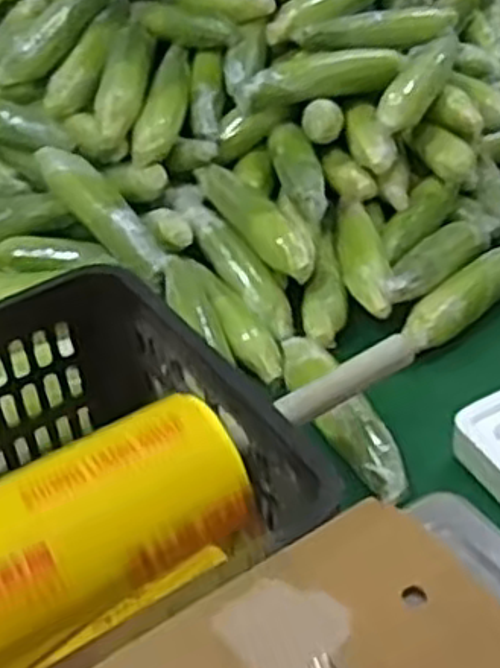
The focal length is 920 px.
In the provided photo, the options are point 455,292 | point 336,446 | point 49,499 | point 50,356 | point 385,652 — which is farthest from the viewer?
point 455,292

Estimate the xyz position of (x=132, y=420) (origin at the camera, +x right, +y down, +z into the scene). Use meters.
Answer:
(-0.071, 0.052, 0.578)

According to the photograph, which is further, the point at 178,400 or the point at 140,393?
the point at 140,393

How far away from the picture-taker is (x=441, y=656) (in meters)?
0.436

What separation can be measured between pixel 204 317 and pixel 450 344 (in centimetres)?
28.6

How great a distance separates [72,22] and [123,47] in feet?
0.390

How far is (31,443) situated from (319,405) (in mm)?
271

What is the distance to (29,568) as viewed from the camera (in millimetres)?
522

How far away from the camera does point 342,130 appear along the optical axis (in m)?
1.176

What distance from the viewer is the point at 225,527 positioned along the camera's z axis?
22.59 inches

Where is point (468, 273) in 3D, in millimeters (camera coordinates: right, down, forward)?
(258, -72, 1067)

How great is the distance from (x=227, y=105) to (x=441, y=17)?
1.018ft

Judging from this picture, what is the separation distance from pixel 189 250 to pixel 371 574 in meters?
0.691

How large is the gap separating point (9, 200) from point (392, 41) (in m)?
0.533

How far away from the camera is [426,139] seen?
46.75 inches

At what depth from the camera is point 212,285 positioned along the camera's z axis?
105.9cm

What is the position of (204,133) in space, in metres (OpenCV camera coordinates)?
(-0.059, -0.262, 1.188)

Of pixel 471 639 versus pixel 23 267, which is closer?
pixel 471 639

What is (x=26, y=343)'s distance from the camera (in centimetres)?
75.3

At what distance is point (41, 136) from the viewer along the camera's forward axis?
116.3 centimetres

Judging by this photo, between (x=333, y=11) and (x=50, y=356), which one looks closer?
(x=50, y=356)

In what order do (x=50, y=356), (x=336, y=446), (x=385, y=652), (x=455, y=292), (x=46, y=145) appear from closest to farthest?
(x=385, y=652)
(x=50, y=356)
(x=336, y=446)
(x=455, y=292)
(x=46, y=145)

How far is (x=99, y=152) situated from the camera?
3.841 ft
